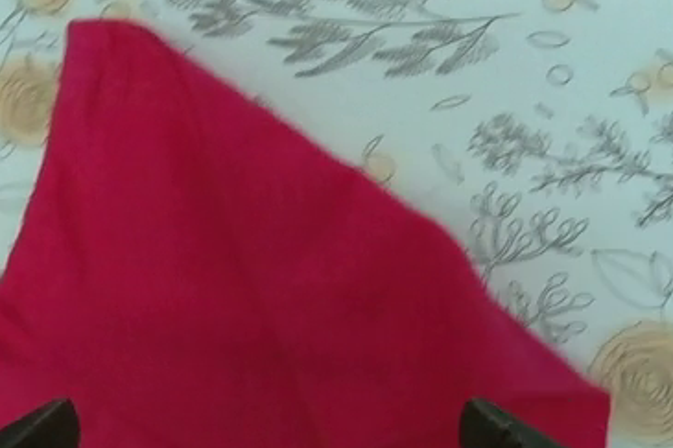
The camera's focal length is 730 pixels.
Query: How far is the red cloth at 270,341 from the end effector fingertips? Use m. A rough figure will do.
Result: I'd put it at 0.09m.
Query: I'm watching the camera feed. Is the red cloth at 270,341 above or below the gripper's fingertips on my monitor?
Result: The red cloth at 270,341 appears above the gripper's fingertips in the shot.
